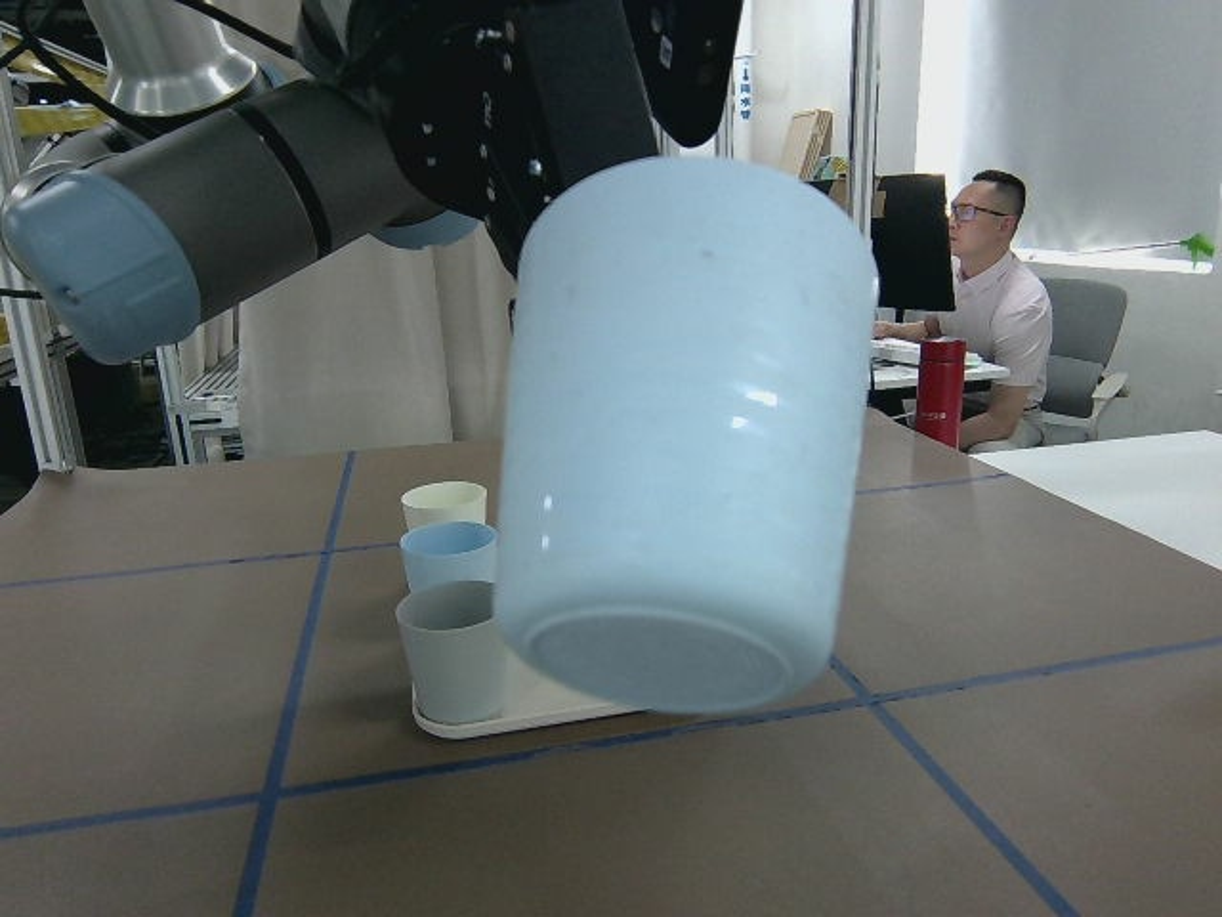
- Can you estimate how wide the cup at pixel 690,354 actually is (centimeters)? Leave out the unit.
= 7.7
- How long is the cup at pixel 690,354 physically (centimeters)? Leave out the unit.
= 12.3
